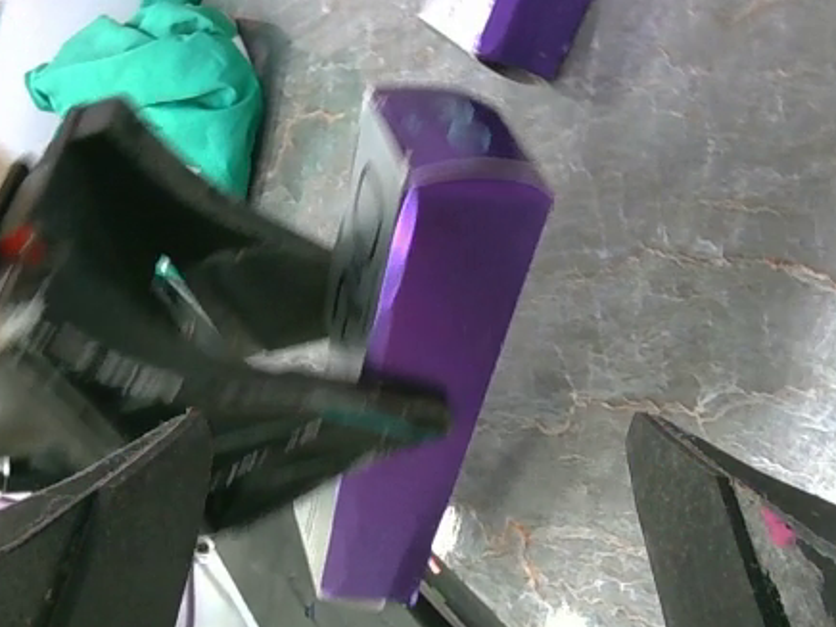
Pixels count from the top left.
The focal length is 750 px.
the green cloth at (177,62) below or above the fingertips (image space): above
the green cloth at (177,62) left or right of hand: left
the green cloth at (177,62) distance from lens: 19 in
